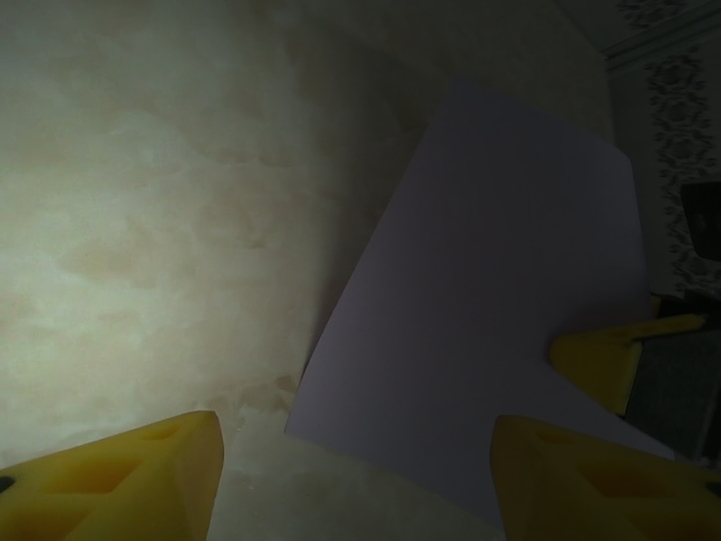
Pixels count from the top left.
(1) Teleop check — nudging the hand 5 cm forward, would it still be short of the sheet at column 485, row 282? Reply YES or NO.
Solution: YES
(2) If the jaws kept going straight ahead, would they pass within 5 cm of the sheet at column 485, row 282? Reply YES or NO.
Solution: NO
